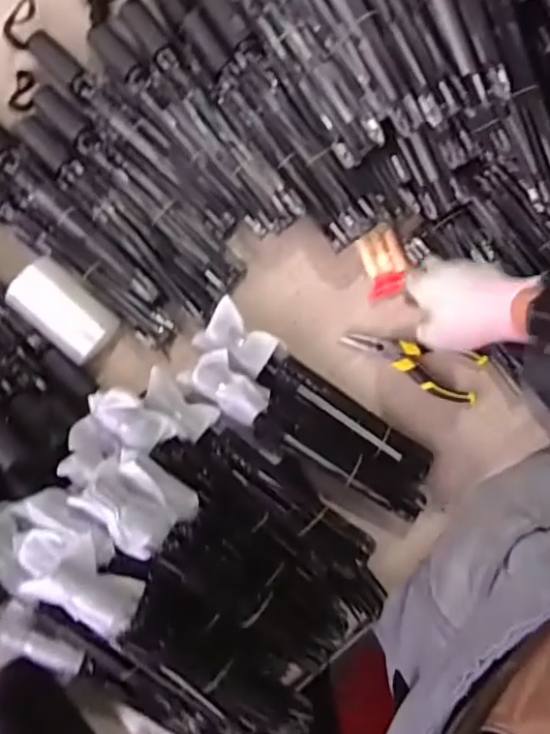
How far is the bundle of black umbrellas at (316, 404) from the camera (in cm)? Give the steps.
Edge pixels: (197, 333), (422, 507)
Physical size across the line of sight ≈ 29.7 cm
Size in the image = √((422 − 197)² + (507 − 333)²) = 284 px
Focal length ≈ 650 px
Distance = focal length × physical size ÷ size in the image = 650 × 29.7 ÷ 284 = 68.0 cm
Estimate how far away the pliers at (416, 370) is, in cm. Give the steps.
Edge pixels: (342, 336), (488, 365)
Physical size across the line of sight ≈ 16.1 cm
Size in the image = √((488 − 342)² + (365 − 336)²) = 149 px
Distance = focal length × physical size ÷ size in the image = 650 × 16.1 ÷ 149 = 70.2 cm
